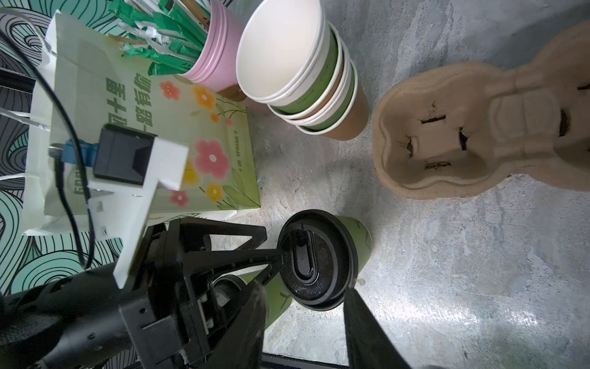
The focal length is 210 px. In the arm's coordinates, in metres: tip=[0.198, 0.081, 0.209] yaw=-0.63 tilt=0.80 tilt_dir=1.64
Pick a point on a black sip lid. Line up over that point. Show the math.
Black sip lid: at (320, 269)
Spot straight below the gripper: (301, 300)
Gap right in the picture ≈ -0.037 m, after correcting for the viewing angle (in raw pixels, the point is right of the landing spot)
Gap up in the picture ≈ -0.012 m, after correcting for the viewing angle (in raw pixels, the point is above the landing spot)
Picture right, in the arm's axes = (cos(yaw), sin(yaw)) = (cos(-0.63), sin(-0.63)) = (0.808, -0.589)
Picture up, in the arm's axes = (-sin(yaw), cos(yaw)) = (0.589, 0.808)
Move = gap right × picture right + gap up × picture up = -0.037 × (0.808, -0.589) + (-0.012) × (0.589, 0.808) = (-0.037, 0.012) m
Goal = tip + move = (0.198, 0.081) + (-0.037, 0.012) = (0.161, 0.093) m
Distance to move = √((-0.037)² + 0.012²) = 0.039 m
Lined up before the move (within 0.02 m)? 0.039 ≥ 0.02, so no
